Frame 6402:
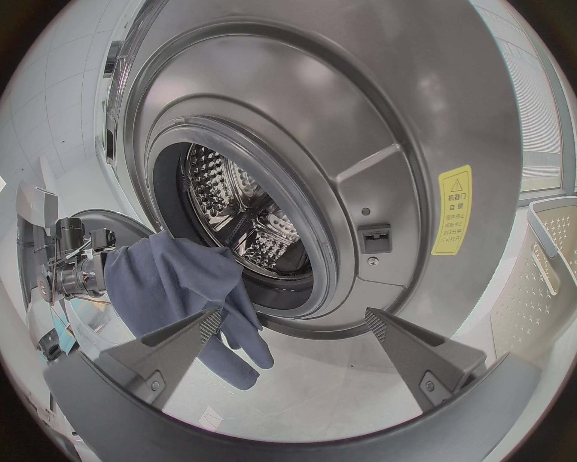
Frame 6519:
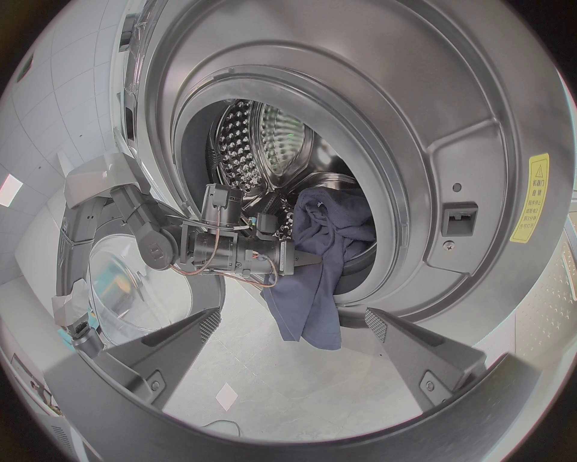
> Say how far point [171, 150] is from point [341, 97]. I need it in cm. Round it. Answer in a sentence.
The segment joining point [171, 150] and point [341, 97] has a length of 24 cm.
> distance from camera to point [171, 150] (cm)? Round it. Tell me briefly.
Point [171, 150] is at a depth of 18 cm.
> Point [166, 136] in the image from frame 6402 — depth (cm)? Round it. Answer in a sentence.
Point [166, 136] in the image from frame 6402 has a depth from the camera of 12 cm.
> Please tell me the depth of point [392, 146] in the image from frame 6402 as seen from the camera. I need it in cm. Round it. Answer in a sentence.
From the lens, point [392, 146] in the image from frame 6402 is about 6 cm away.
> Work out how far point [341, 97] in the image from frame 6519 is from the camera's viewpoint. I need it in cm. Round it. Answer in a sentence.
The depth at point [341, 97] in the image from frame 6519 is 6 cm.
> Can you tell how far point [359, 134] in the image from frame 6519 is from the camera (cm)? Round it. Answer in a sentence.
By my estimate, point [359, 134] in the image from frame 6519 is 7 cm from the camera.
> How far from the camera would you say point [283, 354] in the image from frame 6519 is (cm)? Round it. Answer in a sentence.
The depth of point [283, 354] in the image from frame 6519 is 46 cm.
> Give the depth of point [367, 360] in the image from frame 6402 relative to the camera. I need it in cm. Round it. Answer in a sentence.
Looking through the camera, point [367, 360] in the image from frame 6402 is about 26 cm away.
